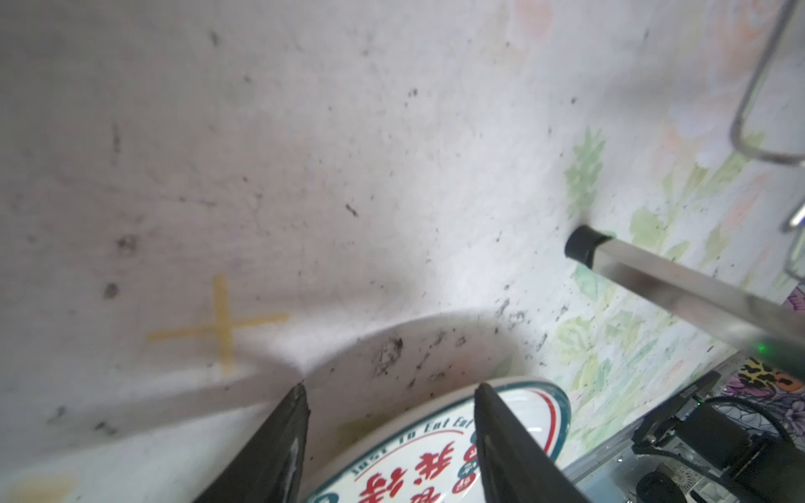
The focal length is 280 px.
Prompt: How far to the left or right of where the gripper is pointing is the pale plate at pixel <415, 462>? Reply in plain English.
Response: 9 mm to the right to line up with the pale plate at pixel <415, 462>.

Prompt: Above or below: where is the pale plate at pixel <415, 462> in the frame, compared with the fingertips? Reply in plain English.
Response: In the frame, the pale plate at pixel <415, 462> is below the fingertips.

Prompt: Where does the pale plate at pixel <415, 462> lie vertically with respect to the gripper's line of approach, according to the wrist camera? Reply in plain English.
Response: Nudge it 51 mm down.

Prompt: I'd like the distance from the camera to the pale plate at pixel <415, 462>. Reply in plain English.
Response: It's roughly 126 mm from the lens.

